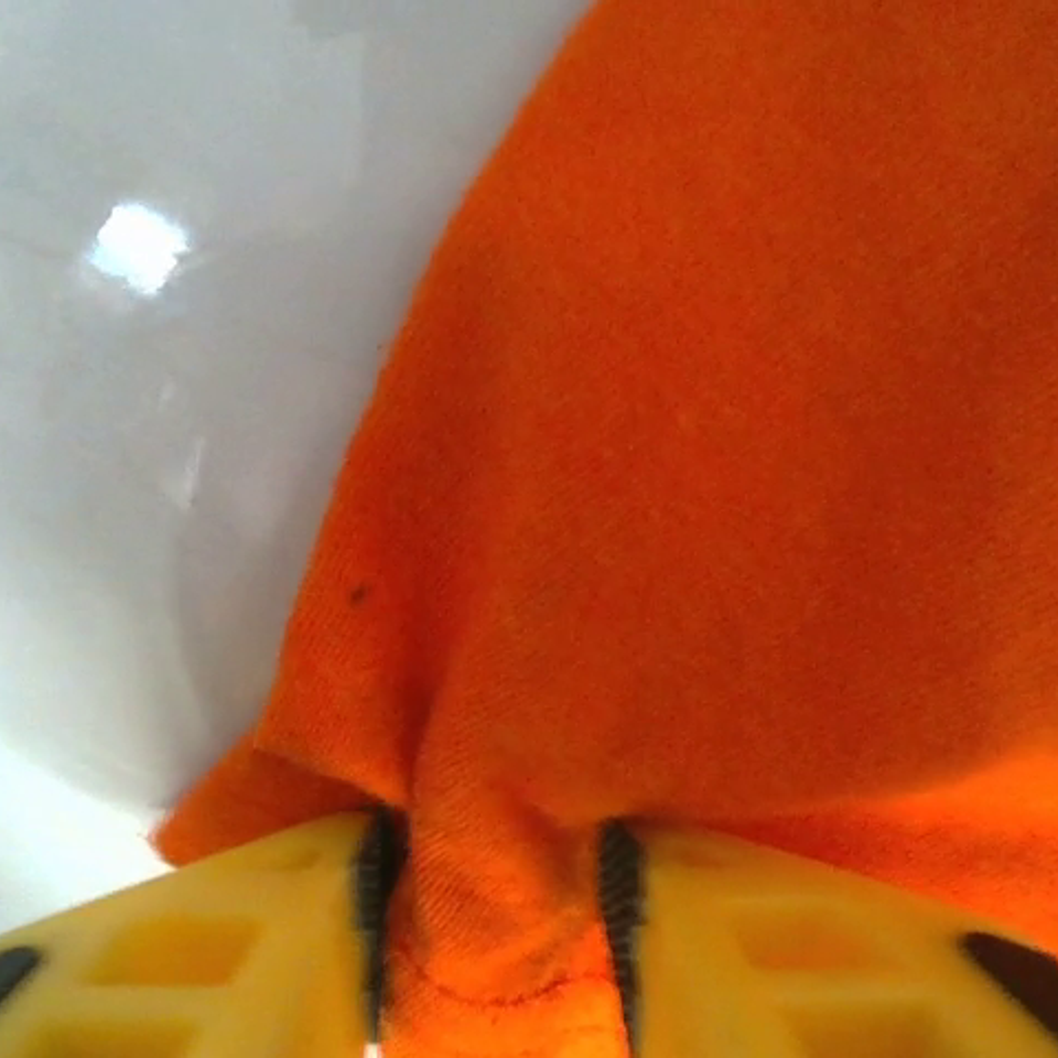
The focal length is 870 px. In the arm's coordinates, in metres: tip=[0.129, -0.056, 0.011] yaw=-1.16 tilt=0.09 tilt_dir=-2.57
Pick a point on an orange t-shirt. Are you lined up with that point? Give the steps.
Orange t-shirt: at (770, 441)
Where the gripper would land: (498, 850)
Gap right in the picture: about 0.023 m
Gap up in the picture: about 0.047 m
Picture right, in the arm's axes = (cos(yaw), sin(yaw)) = (cos(-1.16), sin(-1.16)) = (0.399, -0.917)
Picture up, in the arm's axes = (-sin(yaw), cos(yaw)) = (0.917, 0.399)
Move = gap right * picture right + gap up * picture up = 0.023 * (0.399, -0.917) + 0.047 * (0.917, 0.399) = (0.052, -0.002) m
Target = tip + move = (0.129, -0.056) + (0.052, -0.002) = (0.181, -0.058) m
Distance to move = sqrt(0.052^2 + (-0.002)^2) = 0.052 m
Lined up (within 0.02 m)? 0.052 >= 0.02, so no
